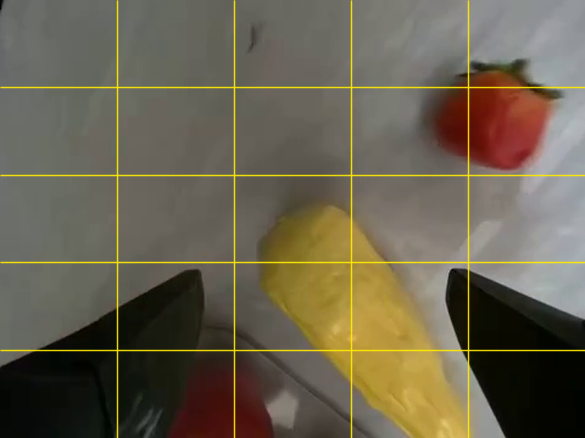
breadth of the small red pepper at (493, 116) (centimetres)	3.1
